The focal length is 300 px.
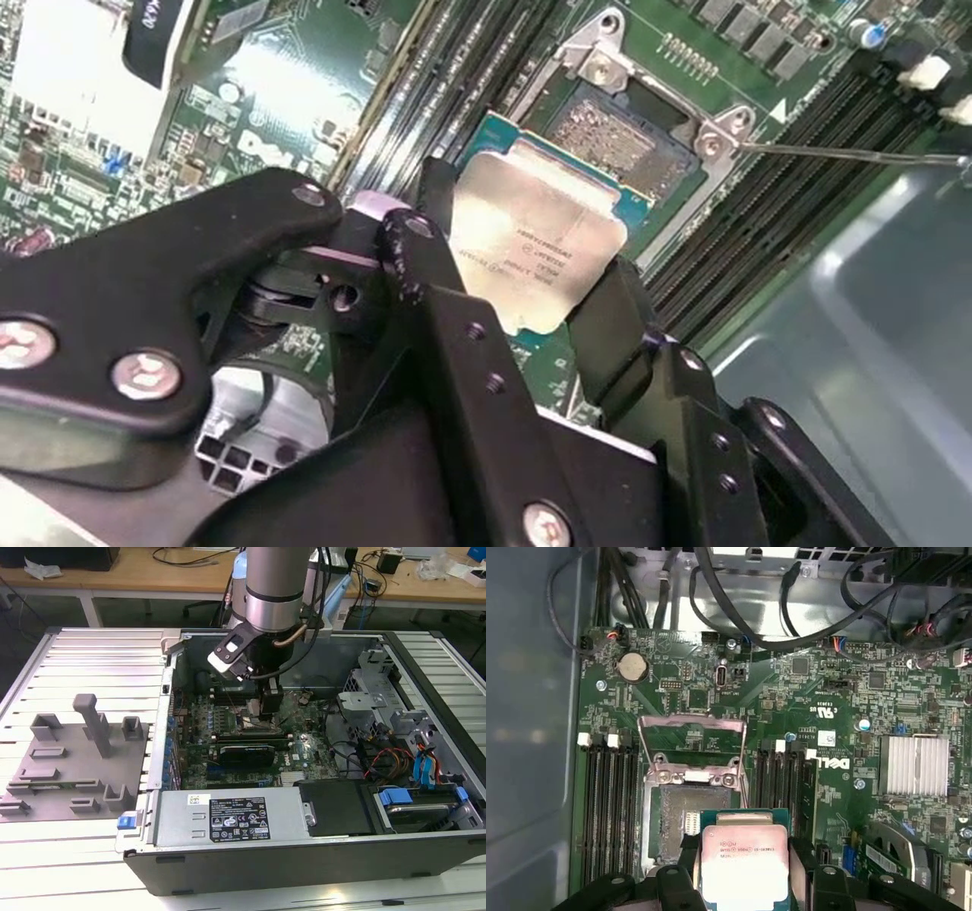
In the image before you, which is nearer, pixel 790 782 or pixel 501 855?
pixel 501 855

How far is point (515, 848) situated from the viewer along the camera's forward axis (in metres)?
0.168

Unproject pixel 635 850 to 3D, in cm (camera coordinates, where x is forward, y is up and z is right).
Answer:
(22.4, -8.9, -7.0)

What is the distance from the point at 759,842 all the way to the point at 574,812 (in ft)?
0.498

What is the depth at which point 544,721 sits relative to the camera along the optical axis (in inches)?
7.48

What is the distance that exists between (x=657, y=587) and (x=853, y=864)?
261 mm

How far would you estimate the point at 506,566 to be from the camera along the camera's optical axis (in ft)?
0.497

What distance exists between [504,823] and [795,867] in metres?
0.151

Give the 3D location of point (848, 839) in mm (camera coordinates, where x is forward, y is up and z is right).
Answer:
(226, -81, 90)

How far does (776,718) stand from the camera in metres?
0.227

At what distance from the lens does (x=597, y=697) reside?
0.225m

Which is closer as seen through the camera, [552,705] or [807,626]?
[552,705]

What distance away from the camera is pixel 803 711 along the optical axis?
0.744 feet

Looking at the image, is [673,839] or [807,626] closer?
[673,839]

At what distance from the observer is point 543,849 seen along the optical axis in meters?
0.195

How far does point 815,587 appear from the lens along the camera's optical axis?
0.242m

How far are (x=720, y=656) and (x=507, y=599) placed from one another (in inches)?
5.18

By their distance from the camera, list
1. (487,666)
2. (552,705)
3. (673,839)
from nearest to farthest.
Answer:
(487,666) < (552,705) < (673,839)

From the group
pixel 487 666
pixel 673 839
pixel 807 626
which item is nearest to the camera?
pixel 487 666

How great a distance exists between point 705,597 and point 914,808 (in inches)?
9.11

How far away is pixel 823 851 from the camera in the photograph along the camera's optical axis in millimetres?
216

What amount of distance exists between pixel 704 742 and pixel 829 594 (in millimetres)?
157

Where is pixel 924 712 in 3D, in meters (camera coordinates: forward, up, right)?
(0.227, 0.015, 0.149)
